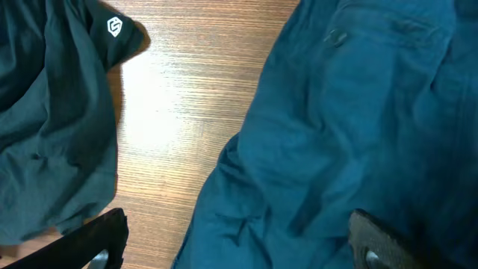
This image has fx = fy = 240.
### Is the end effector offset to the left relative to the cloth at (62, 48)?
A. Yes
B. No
B

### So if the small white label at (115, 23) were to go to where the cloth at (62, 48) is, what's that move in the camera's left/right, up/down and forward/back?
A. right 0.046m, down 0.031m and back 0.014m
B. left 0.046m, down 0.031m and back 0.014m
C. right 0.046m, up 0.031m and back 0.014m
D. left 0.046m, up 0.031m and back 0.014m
B

